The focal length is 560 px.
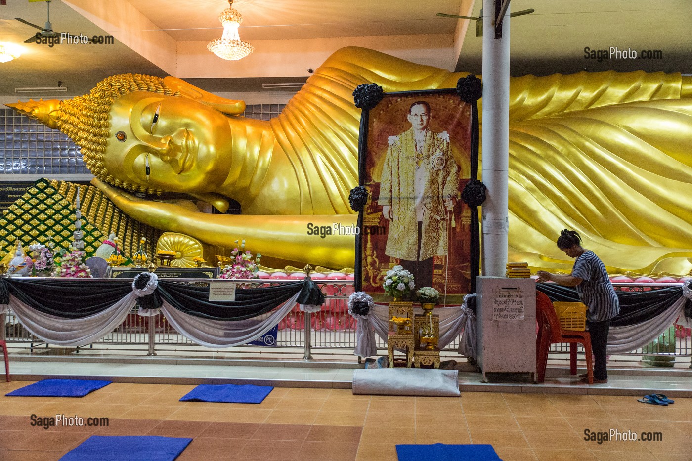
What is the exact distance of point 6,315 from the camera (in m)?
5.10

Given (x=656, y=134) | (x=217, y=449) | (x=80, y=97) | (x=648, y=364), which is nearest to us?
(x=217, y=449)

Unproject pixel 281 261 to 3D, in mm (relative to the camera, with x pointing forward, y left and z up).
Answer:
(7629, 873, -421)

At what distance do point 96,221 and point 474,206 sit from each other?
5495 millimetres

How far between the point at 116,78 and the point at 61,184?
1.73 meters

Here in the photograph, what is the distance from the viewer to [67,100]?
8.18 metres

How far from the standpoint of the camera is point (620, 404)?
12.2 ft

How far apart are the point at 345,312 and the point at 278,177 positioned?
2905 mm

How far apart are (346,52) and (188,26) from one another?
96.5 inches

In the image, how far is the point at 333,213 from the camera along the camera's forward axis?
24.1ft

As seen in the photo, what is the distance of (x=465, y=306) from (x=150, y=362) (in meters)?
2.70

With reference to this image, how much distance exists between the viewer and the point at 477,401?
3.80 metres

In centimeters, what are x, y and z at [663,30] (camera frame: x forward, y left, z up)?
(702, -395, 249)

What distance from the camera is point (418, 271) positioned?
4.73 metres

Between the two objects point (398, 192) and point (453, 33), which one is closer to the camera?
point (398, 192)

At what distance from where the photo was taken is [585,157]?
6.91 meters

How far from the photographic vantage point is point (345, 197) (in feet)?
23.9

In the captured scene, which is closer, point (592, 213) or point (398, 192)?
point (398, 192)

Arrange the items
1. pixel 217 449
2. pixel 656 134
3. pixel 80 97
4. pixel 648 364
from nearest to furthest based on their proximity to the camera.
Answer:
pixel 217 449 < pixel 648 364 < pixel 656 134 < pixel 80 97

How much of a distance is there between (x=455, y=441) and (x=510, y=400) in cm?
98

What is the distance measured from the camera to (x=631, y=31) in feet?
23.2

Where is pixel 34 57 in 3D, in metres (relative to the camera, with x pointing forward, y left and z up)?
(8.04, 4.44, 2.47)

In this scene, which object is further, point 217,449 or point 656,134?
point 656,134
